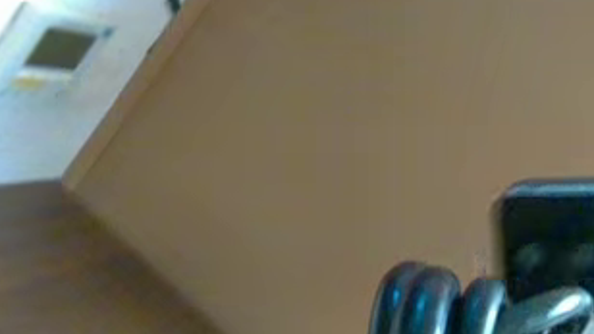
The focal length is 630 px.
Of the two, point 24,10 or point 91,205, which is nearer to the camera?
point 24,10

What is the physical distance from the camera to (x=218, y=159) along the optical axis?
90.3cm

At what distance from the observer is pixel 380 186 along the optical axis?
819mm

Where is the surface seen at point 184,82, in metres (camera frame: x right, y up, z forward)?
(-0.147, 0.113, 0.918)

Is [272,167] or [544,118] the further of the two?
[272,167]

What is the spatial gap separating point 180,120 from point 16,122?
0.650 ft

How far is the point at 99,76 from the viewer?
0.869 m

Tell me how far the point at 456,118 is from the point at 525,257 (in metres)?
0.600

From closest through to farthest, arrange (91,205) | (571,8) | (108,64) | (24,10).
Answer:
(24,10)
(571,8)
(108,64)
(91,205)

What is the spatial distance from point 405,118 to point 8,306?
49.2cm

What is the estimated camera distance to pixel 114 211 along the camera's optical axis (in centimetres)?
96.3

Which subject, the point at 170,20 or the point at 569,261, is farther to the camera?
the point at 170,20

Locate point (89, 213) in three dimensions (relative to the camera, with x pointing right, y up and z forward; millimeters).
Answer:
(-284, -68, 953)

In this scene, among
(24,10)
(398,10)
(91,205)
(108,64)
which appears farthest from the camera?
(91,205)

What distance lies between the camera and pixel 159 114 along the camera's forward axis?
3.063ft

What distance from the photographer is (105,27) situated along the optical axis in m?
0.776

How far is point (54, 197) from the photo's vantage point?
93.6 cm

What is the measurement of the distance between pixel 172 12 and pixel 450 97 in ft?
1.254

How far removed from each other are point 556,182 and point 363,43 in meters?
0.643

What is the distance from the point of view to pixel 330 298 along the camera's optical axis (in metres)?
0.849

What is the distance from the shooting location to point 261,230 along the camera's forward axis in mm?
883

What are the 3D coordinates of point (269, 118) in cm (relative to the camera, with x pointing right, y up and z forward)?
(-3.3, 6.3, 87.4)

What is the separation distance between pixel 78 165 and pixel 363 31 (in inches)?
17.88
